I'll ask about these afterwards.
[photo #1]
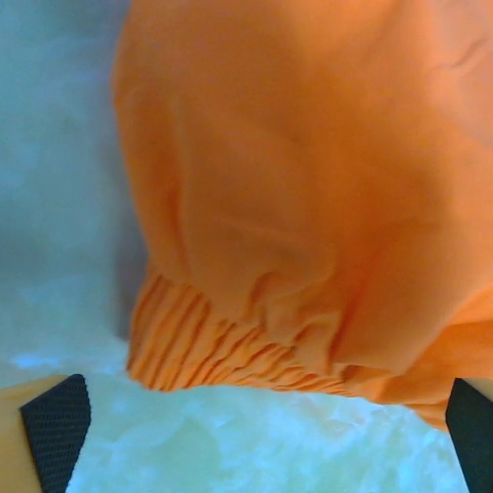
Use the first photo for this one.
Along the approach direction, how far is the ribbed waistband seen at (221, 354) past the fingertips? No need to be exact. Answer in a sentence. Ignoring sideways offset, the ribbed waistband seen at (221, 354) is ahead of the fingertips along the gripper's pointing direction by 3 centimetres.
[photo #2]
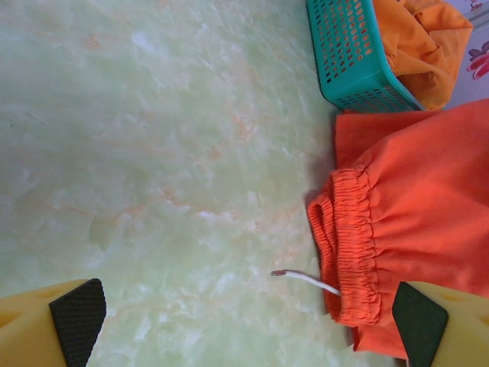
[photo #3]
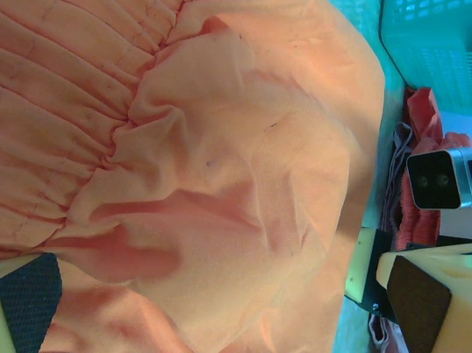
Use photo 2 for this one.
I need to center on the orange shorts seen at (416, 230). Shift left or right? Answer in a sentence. The orange shorts seen at (416, 230) are positioned to the gripper's right.
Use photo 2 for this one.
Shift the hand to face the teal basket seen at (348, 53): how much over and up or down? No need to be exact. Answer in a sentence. To point right at the teal basket seen at (348, 53), I need to shift 13 centimetres right and 3 centimetres up.
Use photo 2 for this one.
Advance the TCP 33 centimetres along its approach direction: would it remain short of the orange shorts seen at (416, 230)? Nope.
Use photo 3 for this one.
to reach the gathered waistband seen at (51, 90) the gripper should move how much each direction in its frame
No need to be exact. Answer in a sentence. The gripper-frame move from the fingertips to the gathered waistband seen at (51, 90) is 5 centimetres left, 4 centimetres up and 2 centimetres forward.
